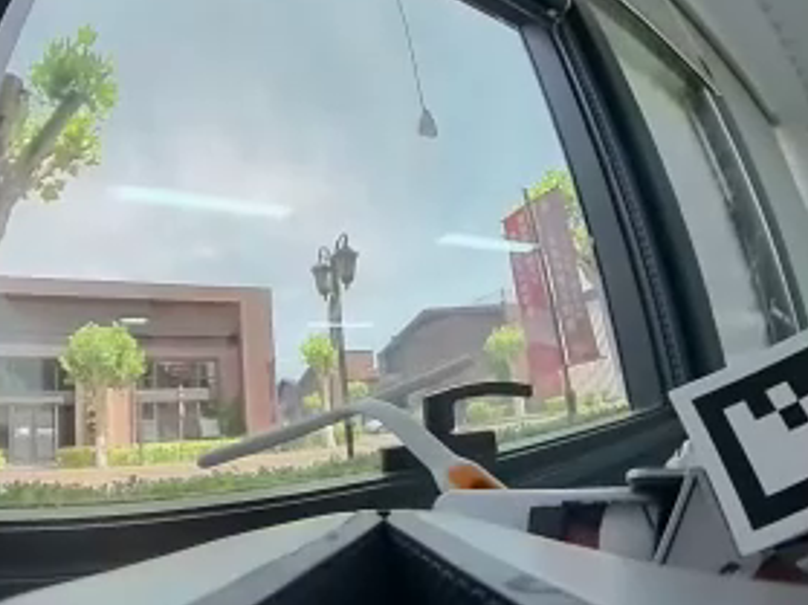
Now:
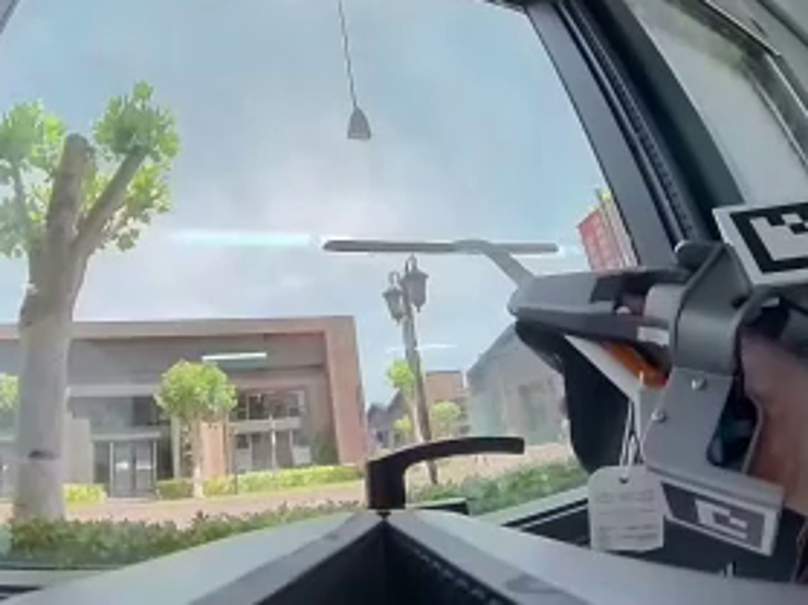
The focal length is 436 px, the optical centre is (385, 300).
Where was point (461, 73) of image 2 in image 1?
[471, 82]
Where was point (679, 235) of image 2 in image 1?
[636, 251]
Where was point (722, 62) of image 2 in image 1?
[663, 90]
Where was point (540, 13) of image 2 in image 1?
[533, 35]
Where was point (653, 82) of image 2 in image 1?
[624, 114]
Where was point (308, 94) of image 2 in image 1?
[352, 82]
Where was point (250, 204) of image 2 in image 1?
[309, 175]
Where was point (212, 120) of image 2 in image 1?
[272, 92]
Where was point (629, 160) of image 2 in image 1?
[600, 180]
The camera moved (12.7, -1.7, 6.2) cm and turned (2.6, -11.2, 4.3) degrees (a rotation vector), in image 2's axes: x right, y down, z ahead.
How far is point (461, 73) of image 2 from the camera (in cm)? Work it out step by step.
Match in image 1: (471, 82)
Lens distortion: too large to triangulate
Estimated depth ≈ 55.4 cm
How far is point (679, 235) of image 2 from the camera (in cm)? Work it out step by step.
Match in image 1: (636, 251)
Lens distortion: too large to triangulate
Estimated depth ≈ 46.4 cm
